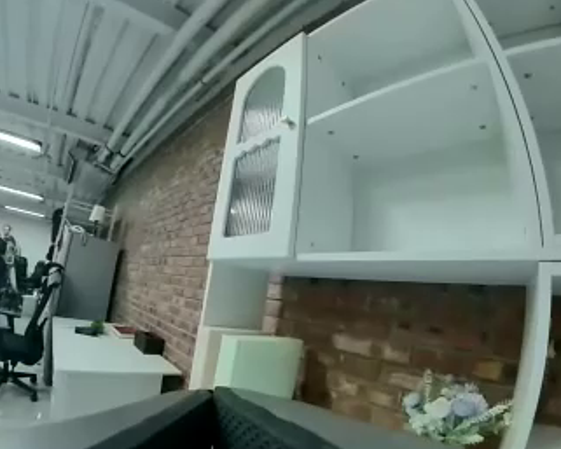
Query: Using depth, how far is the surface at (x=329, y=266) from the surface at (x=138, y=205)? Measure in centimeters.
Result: They're about 232 cm apart.
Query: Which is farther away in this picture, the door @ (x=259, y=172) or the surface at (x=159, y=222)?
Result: The surface at (x=159, y=222) is further away.
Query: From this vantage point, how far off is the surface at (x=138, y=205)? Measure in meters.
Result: Looks like 2.33 m.
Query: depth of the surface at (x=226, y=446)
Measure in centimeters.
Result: Looks like 8 cm.
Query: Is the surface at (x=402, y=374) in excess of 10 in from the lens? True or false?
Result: true
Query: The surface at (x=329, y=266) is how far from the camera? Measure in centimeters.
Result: About 55 cm from the camera.
